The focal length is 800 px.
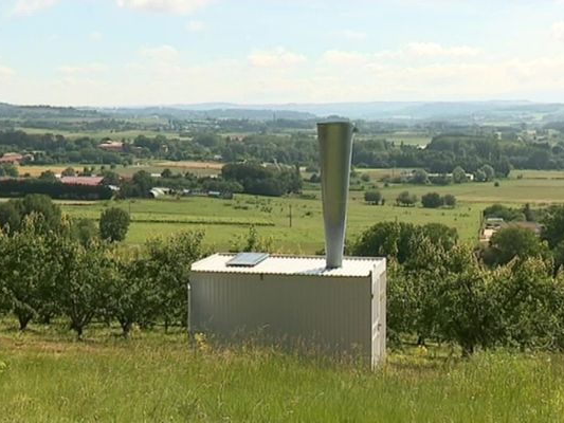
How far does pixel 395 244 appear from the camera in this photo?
3738 cm

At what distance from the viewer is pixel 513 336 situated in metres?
18.9

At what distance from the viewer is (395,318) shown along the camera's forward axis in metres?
22.2

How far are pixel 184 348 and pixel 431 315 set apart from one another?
446 inches

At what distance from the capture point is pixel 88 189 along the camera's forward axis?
6984cm

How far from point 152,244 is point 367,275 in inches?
527

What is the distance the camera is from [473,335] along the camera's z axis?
19.3m

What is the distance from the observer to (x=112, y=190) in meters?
70.5

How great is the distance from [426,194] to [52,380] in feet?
232

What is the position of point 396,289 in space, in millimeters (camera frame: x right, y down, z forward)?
(3252, 2213, 22661)

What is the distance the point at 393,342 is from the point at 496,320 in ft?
12.6

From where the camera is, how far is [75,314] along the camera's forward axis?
72.6 ft

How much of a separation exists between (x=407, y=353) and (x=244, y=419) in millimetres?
15680

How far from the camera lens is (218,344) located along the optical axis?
1235 cm

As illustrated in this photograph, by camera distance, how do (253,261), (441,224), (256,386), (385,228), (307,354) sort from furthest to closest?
1. (441,224)
2. (385,228)
3. (253,261)
4. (307,354)
5. (256,386)

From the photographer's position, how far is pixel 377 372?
8.52 meters

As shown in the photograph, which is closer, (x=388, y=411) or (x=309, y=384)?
(x=388, y=411)

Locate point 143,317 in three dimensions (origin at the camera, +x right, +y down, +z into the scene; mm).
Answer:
(-3931, 3016, 22539)

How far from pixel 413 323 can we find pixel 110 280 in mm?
8432

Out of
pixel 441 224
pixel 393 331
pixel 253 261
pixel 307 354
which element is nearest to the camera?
pixel 307 354

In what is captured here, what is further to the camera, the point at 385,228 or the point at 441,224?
the point at 441,224

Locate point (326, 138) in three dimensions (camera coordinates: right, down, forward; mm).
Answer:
(715, -1183, 12801)

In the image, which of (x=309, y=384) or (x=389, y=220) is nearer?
(x=309, y=384)
